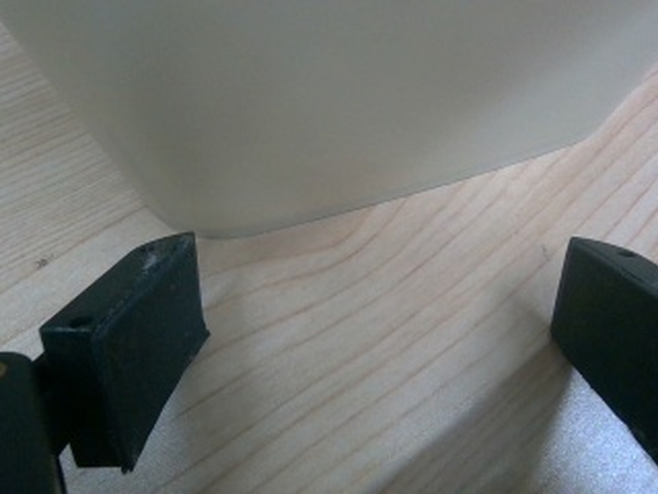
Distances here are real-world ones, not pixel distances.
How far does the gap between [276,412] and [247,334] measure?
18 millimetres

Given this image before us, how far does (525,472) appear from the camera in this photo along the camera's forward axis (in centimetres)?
8.8

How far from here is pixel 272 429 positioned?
0.305 ft

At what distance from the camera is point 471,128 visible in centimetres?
10.0

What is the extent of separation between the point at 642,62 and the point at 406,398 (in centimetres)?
9.2

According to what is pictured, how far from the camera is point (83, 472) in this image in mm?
82

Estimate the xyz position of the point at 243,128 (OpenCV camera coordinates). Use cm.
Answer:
(-1.5, -2.0, 7.6)

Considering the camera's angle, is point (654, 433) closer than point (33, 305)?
Yes

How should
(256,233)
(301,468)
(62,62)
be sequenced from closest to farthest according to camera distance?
(62,62) < (301,468) < (256,233)

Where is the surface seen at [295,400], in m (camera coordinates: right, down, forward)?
(-0.007, 0.033, 0.095)

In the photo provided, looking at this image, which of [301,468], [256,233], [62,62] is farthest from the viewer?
[256,233]

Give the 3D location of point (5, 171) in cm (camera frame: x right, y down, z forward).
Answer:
(-9.0, -2.1, 12.4)

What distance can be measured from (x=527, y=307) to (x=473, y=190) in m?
0.03

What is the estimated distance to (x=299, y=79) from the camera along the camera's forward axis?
0.230 feet

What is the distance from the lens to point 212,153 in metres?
0.08

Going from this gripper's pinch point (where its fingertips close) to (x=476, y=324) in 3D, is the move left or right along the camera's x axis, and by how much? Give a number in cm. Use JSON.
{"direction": "right", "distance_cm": 2.2}

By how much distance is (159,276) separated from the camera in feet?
0.24

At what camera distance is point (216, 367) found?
0.10 m

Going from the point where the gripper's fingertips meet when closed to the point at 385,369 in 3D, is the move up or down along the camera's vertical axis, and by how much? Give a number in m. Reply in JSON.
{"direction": "down", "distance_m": 0.020}

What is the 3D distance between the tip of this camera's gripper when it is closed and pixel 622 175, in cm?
7.3

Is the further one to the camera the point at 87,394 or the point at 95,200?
the point at 95,200

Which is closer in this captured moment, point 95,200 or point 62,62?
point 62,62

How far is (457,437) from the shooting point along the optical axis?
91 millimetres

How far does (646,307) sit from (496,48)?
0.164 feet

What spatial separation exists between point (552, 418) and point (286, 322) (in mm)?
61

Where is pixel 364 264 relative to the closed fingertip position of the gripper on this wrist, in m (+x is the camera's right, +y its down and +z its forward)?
(-0.003, -0.002, -0.003)
